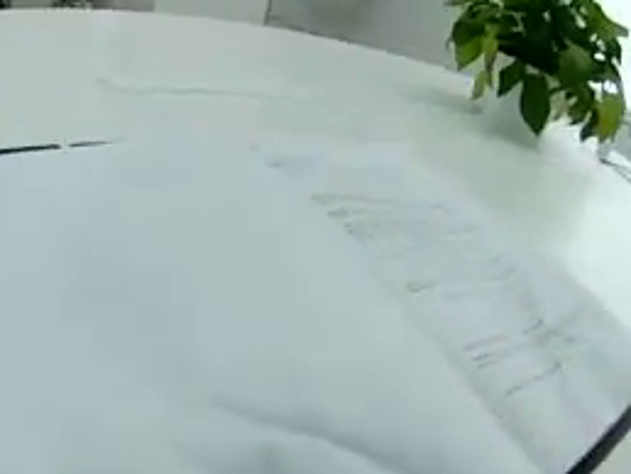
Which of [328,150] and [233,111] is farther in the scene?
[233,111]

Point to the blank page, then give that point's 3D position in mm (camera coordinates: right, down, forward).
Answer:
(199, 331), at (-44, 36, 190)

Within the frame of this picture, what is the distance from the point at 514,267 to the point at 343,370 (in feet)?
0.62

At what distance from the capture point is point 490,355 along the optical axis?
9.16 inches

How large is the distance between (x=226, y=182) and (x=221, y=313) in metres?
0.12

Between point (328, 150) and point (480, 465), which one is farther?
point (328, 150)

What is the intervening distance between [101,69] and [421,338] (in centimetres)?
43.8

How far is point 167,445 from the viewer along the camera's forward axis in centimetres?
14.2

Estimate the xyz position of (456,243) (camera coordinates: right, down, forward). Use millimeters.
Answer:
(93, 2, 330)

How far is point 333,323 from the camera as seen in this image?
0.22 meters

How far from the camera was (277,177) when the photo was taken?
328 mm

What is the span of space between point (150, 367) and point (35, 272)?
7.1cm

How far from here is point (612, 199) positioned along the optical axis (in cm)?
79.9

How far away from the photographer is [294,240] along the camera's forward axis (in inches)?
10.43

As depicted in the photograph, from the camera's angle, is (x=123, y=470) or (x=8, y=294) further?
(x=8, y=294)

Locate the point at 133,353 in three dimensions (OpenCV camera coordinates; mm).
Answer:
(-64, 41, 170)

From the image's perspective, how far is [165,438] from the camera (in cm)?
14.5

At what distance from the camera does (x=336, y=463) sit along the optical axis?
15.5cm
